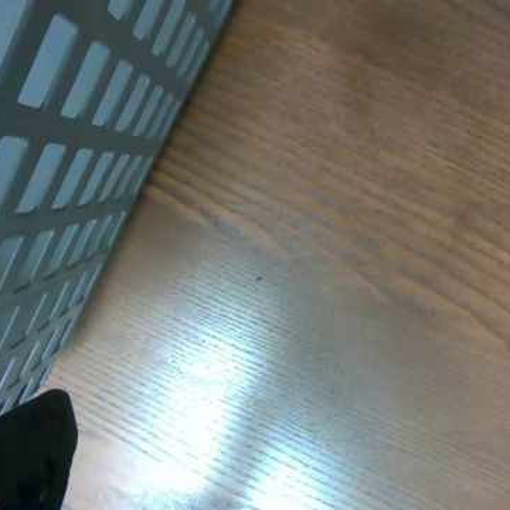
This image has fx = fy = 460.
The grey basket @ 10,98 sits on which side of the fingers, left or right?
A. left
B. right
A.

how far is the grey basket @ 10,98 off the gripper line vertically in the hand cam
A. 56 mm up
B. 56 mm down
A.

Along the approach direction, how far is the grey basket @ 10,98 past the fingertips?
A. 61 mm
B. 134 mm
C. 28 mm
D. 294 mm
A.

